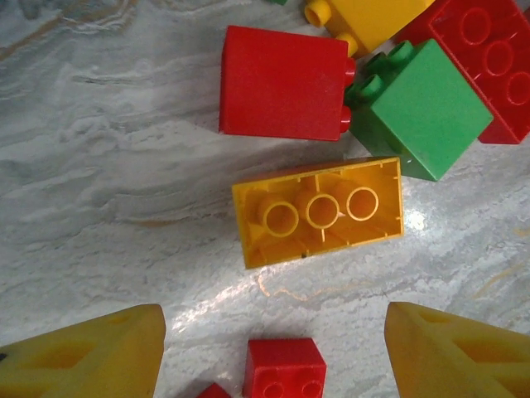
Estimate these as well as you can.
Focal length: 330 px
The TCP, moving up or down in the tool frame to center on the upturned yellow brick at [319, 211], needs to go 1.4 cm up.
For alignment with the upturned yellow brick at [319, 211], the direction of travel is right.
Looking through the camera, the upturned yellow brick at [319, 211] is about 12.5 cm away.
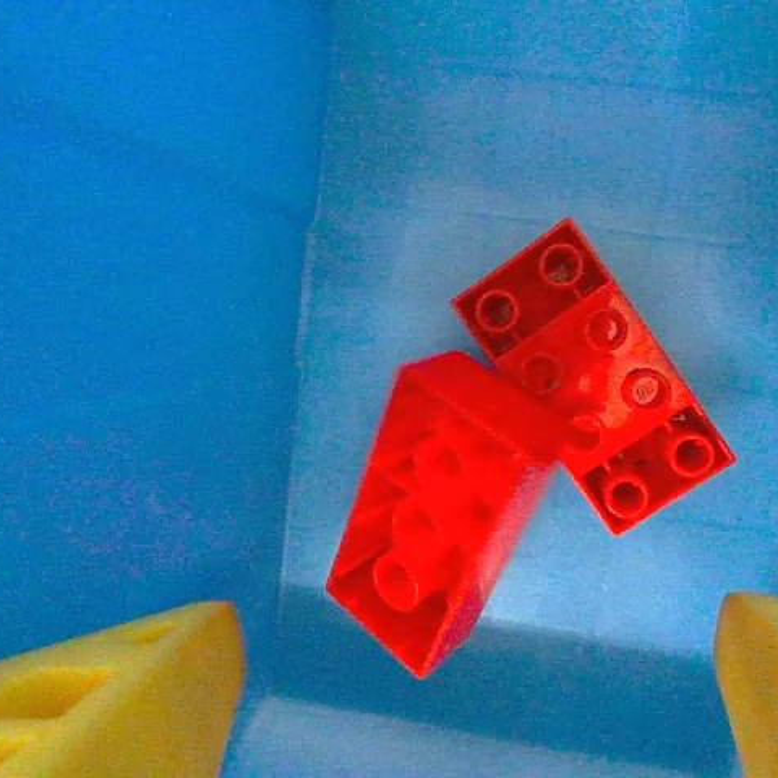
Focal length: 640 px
The TCP, moving up or down in the tool frame to center on the red brick at [600, 381], needs to go 1.6 cm up.
For alignment with the red brick at [600, 381], the direction of travel is right.
Looking through the camera, the red brick at [600, 381] is about 13.4 cm away.
